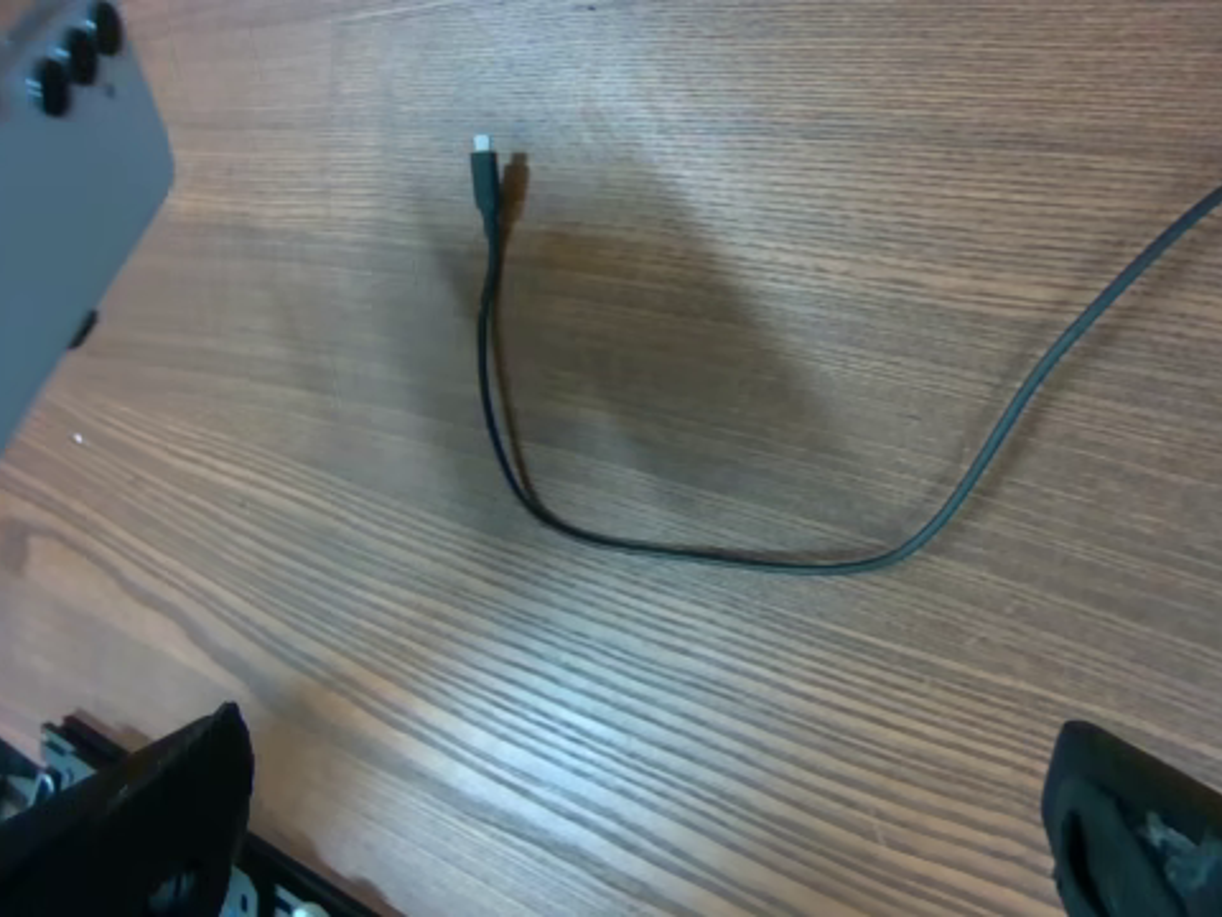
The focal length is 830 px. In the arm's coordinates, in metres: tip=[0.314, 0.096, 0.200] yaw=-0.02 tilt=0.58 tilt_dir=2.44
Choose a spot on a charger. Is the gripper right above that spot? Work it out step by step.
Charger: pixel (709, 551)
Going straight down, the gripper lands at: (930, 519)
Offset right in the picture ≈ -0.083 m
Offset up in the picture ≈ -0.020 m
Picture right, in the arm's axes = (cos(yaw), sin(yaw)) = (cos(-0.02), sin(-0.02)) = (1.000, -0.020)
Picture up, in the arm's axes = (-sin(yaw), cos(yaw)) = (0.020, 1.000)
Move = offset right · picture right + offset up · picture up = -0.083 · (1.000, -0.020) + (-0.020) · (0.020, 1.000) = (-0.083, -0.018) m
Goal = tip + move = (0.314, 0.096) + (-0.083, -0.018) = (0.231, 0.078) m
Length of the move = √((-0.083)² + (-0.018)²) = 0.085 m
Lined up (within 0.02 m)? 0.085 ≥ 0.02, so no
